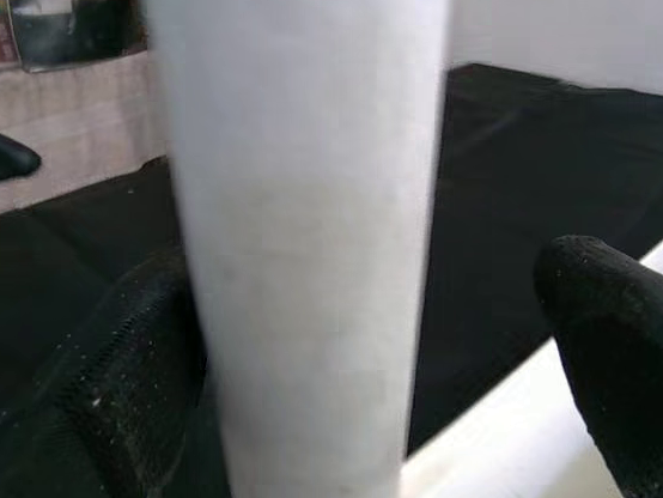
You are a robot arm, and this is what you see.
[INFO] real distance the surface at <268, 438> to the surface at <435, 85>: 0.059 m
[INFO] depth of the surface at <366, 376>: 0.075 m
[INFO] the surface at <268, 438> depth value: 0.079 m
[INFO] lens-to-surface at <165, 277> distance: 0.075 m
